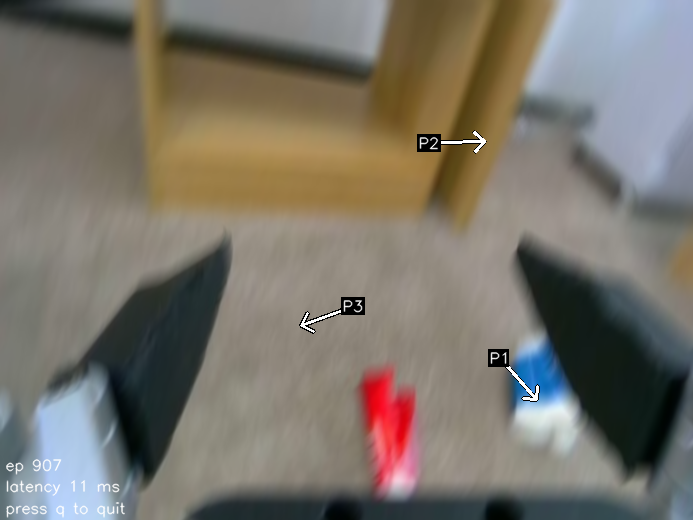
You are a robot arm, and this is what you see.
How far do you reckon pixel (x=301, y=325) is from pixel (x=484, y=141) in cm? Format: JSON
{"result_cm": 47.5}

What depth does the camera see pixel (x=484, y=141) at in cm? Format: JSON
{"result_cm": 73.9}

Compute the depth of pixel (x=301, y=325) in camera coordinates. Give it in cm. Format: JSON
{"result_cm": 57.1}

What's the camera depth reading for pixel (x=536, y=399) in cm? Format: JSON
{"result_cm": 52.3}

